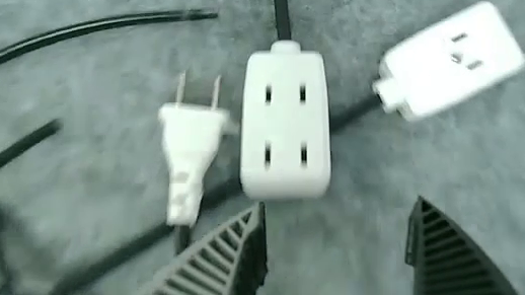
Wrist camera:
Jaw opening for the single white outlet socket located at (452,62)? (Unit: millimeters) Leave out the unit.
32
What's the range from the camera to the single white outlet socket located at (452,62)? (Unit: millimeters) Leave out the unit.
177
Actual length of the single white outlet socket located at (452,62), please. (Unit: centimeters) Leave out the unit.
5.8
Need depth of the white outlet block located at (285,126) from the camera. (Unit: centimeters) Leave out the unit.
15.5
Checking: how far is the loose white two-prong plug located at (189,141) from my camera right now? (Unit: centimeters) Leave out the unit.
15.7
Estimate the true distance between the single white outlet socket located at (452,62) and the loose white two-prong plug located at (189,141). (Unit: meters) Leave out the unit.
0.103
